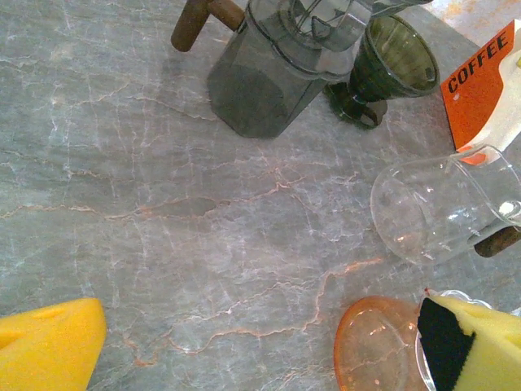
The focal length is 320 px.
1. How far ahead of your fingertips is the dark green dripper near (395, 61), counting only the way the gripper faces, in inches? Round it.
Approx. 13 in
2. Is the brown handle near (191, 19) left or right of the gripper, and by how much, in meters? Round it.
Left by 0.06 m
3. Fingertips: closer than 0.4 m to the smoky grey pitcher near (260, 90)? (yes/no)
Yes
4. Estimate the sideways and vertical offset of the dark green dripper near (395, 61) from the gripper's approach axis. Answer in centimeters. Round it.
Right by 16 cm, up by 5 cm
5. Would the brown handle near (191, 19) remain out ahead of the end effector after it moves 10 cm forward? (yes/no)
Yes
